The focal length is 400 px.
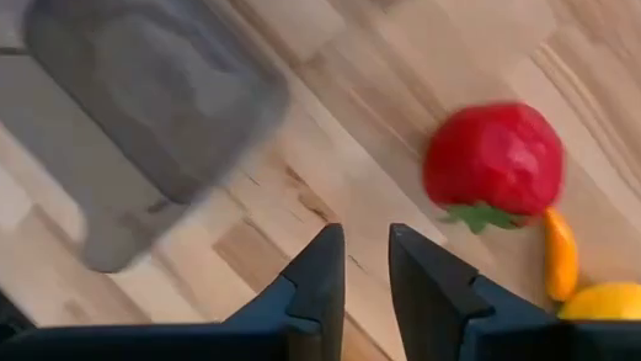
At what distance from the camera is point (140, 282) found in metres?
0.315

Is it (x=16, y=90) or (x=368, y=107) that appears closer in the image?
(x=368, y=107)

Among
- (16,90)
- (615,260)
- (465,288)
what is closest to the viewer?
(465,288)

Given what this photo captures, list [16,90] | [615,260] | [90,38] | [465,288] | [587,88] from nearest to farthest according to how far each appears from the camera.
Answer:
1. [465,288]
2. [587,88]
3. [615,260]
4. [90,38]
5. [16,90]

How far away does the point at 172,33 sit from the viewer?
259mm

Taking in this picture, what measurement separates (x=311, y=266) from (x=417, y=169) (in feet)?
0.599

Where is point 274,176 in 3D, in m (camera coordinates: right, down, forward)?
(-0.030, -0.003, 0.269)

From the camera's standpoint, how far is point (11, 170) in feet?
1.035

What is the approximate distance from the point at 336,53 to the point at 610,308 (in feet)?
0.691

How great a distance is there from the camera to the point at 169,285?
310mm

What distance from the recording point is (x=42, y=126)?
0.299 metres

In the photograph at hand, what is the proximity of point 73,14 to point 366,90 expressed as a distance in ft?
0.670

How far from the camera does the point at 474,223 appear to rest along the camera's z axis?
195 millimetres

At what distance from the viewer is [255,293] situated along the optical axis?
29.5 cm

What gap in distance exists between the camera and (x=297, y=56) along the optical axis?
9.66 inches

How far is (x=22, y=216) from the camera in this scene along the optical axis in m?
0.324

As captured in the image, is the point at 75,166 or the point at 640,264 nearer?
the point at 640,264

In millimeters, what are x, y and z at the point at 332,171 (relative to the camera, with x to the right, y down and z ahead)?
(8, -6, 259)

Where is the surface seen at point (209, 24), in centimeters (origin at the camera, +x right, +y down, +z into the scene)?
(-7.0, -9.9, 25.2)

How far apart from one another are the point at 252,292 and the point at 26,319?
21.5cm

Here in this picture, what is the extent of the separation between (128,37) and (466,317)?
10.97 inches

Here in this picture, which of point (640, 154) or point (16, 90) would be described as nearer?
point (640, 154)

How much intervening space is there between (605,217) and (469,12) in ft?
0.476
